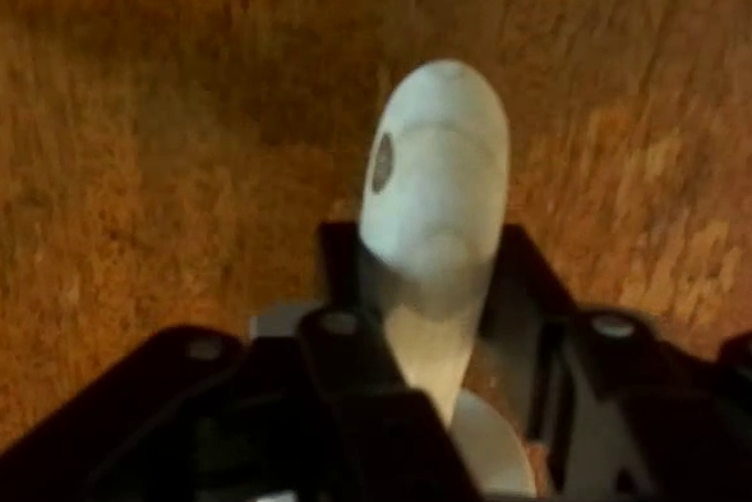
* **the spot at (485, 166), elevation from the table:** 1.5 inches
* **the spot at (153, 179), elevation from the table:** 0.0 inches
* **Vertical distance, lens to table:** 6.1 inches
